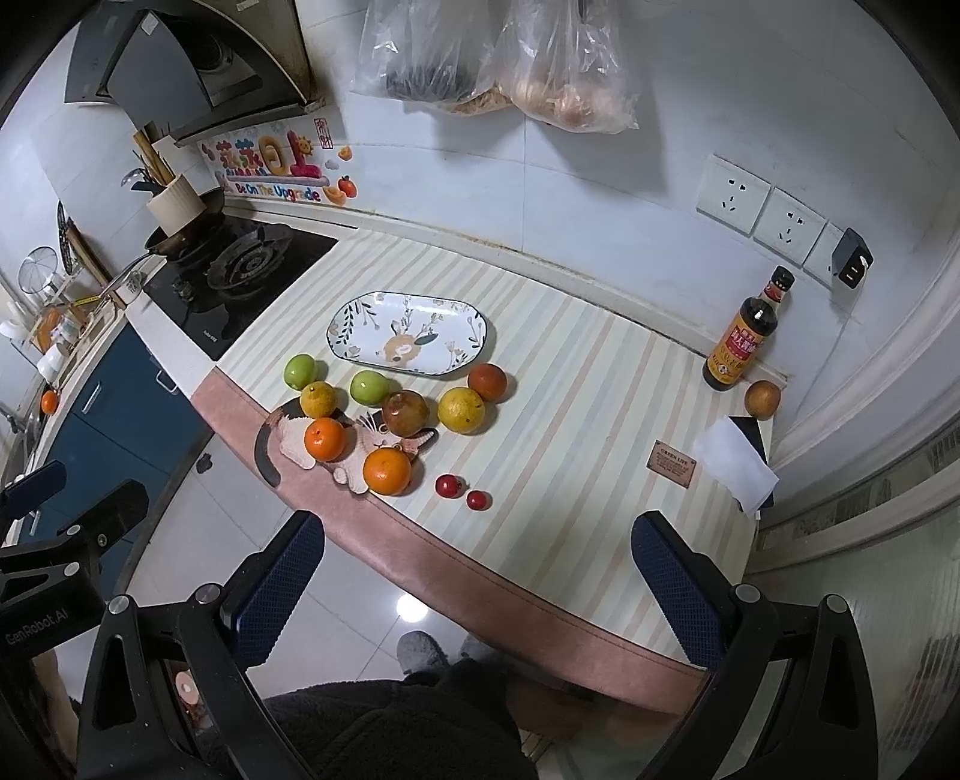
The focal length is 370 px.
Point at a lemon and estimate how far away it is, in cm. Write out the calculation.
Position in the image: (461, 407)
Endpoints: (438, 407), (484, 412)
Apparent size = sqrt((484 - 438)^2 + (412 - 407)^2) = 46 px
Physical size ≈ 6.1 cm
Distance = focal length * physical size / apparent size = 370 * 6.1 / 46 = 49.1 cm
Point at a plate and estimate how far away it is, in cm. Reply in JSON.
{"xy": [414, 334], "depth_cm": 60.6}
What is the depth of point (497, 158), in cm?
49.5
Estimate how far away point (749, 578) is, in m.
0.544
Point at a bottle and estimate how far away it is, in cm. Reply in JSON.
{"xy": [755, 320], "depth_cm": 39.7}
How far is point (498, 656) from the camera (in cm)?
91.4
